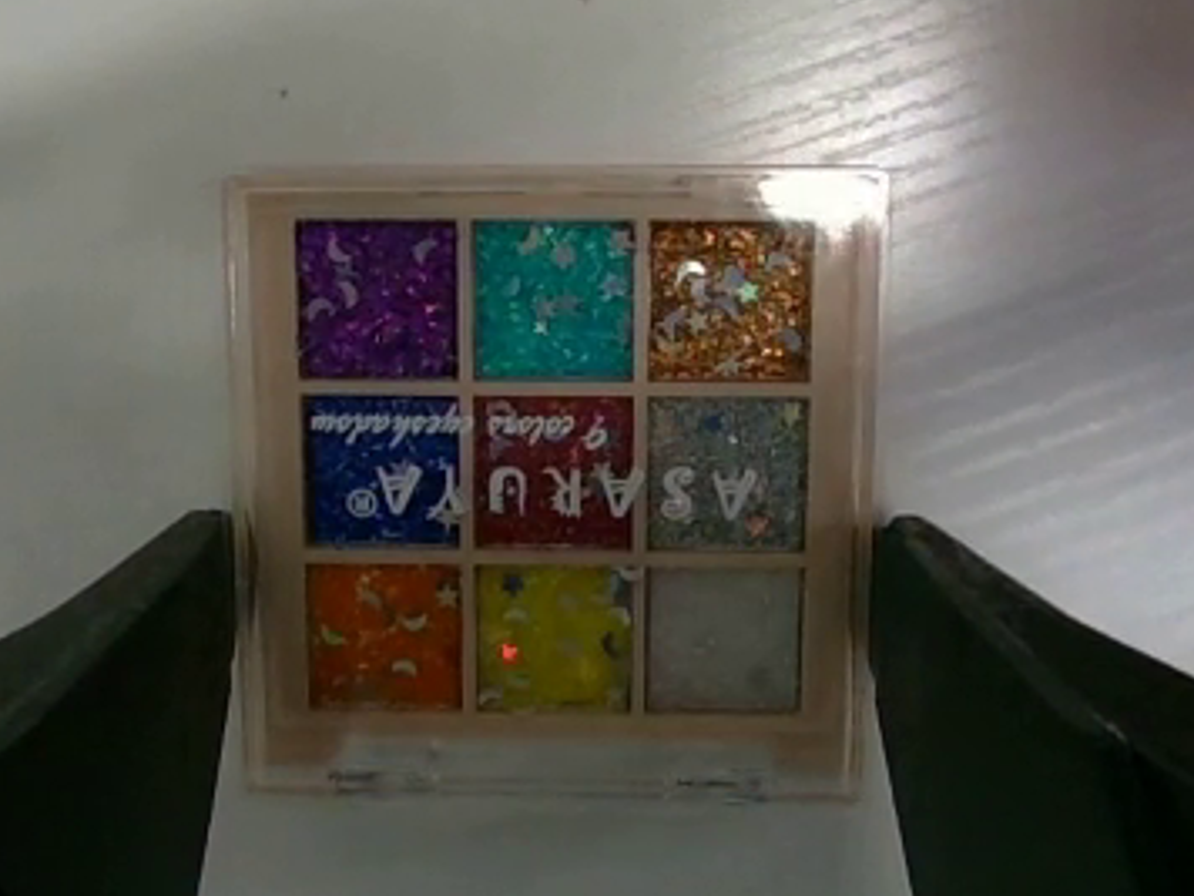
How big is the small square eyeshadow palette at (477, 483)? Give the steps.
Actual size ≈ 6.9 cm
Edges: (239, 483), (866, 483)
Size in the image = 866 - 239 = 627 px
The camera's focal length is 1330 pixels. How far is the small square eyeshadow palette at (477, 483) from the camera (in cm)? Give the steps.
Depth = focal length * actual size / size in the image = 1330 * 6.9 / 627 = 14.6 cm
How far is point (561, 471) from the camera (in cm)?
14.3
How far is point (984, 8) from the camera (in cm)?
14.2
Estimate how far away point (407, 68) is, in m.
0.144
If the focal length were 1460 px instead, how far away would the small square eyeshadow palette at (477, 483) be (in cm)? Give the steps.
Depth = focal length * actual size / size in the image = 1460 * 6.9 / 627 = 16.1 cm
